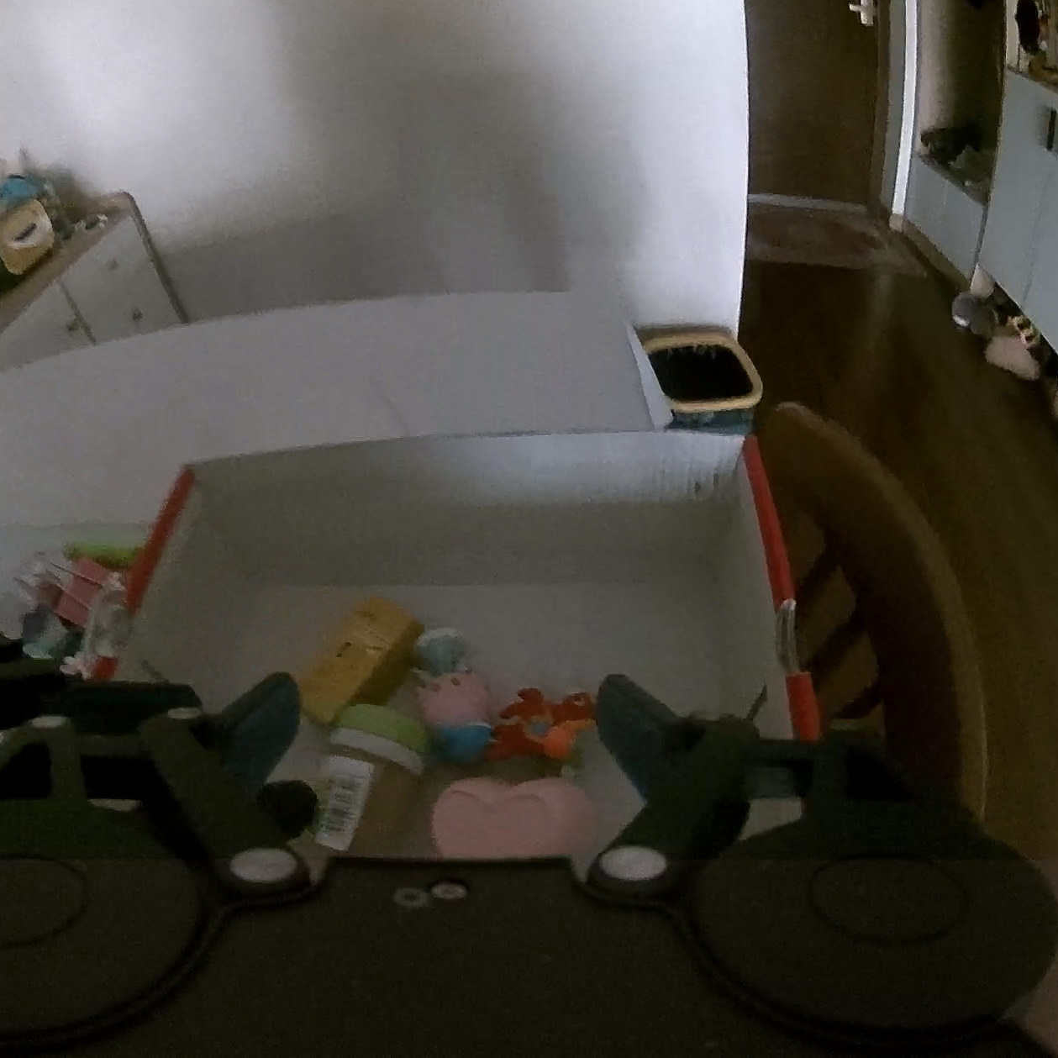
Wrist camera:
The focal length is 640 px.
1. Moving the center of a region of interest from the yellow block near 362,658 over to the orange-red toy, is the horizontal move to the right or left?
right
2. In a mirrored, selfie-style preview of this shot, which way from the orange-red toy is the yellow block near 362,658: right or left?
right
